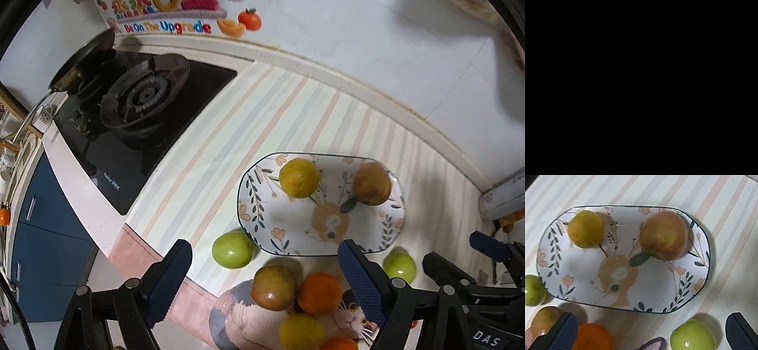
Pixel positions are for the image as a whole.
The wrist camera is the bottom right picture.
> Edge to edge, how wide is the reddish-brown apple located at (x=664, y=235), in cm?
Around 7 cm across.
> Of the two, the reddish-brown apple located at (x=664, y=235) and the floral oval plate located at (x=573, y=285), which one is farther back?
The floral oval plate is the farther one.
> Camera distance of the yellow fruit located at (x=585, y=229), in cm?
The depth is 29 cm.
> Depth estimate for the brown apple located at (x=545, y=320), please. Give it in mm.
254 mm or so.
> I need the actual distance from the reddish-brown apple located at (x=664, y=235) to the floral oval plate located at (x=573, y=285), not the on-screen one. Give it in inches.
It comes to 7 in.
